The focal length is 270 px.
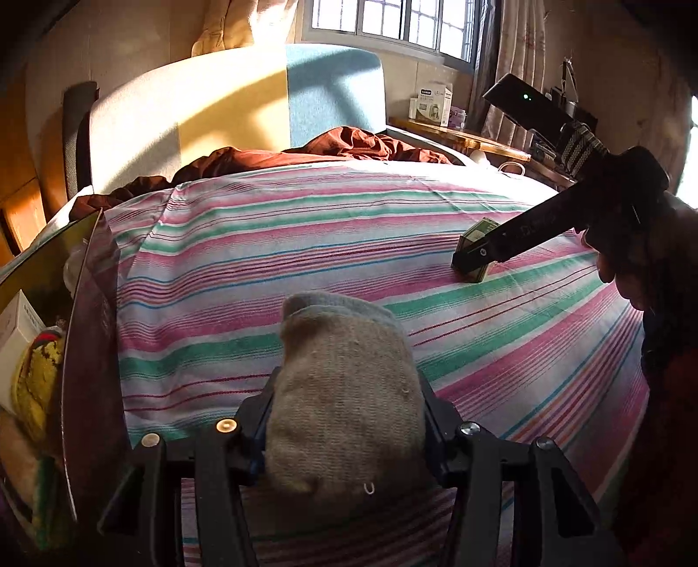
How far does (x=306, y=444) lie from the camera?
0.226 feet

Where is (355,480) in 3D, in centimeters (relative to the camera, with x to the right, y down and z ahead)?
(0.2, 5.1, 6.6)

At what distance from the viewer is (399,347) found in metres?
0.10

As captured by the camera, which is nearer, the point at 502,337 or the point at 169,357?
the point at 169,357

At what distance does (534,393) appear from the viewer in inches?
4.78

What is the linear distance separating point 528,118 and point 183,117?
0.94 m

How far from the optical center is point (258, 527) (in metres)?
0.07

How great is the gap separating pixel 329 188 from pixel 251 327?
228 millimetres

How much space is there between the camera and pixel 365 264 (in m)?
0.20

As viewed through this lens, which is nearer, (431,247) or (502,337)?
(502,337)

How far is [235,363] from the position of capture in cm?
12.7

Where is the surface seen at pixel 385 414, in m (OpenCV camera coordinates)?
(0.012, 0.034, 0.077)

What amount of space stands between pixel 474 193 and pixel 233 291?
1.252 feet

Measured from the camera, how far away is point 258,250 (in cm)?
20.3

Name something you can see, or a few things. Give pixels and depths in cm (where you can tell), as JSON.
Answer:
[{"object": "rolled grey-beige sock", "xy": [345, 393], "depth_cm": 8.0}, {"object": "open dark box", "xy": [92, 332]}, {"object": "wooden side table", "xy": [471, 140], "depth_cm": 77.5}, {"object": "striped bedsheet", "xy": [306, 244], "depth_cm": 21.2}]

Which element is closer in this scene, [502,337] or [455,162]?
[502,337]

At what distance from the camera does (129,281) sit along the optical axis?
161 mm

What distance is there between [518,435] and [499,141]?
176.1cm
